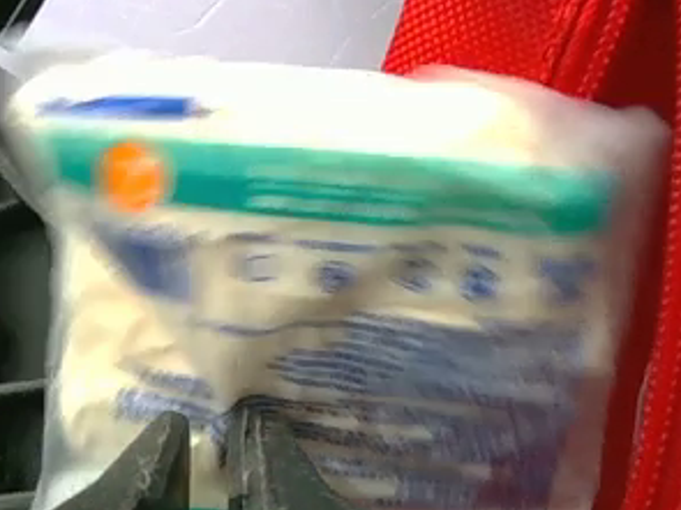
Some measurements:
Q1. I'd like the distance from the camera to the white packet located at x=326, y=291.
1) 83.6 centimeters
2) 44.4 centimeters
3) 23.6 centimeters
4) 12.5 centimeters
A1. 4

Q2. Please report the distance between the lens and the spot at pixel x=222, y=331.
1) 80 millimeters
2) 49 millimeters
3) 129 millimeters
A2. 3

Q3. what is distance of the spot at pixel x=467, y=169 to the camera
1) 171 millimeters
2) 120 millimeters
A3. 2

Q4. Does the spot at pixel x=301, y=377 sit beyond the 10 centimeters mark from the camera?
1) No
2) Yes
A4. 2

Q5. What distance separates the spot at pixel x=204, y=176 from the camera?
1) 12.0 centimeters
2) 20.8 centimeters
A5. 1

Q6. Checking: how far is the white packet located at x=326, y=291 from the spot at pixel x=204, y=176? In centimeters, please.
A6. 2.3 centimeters

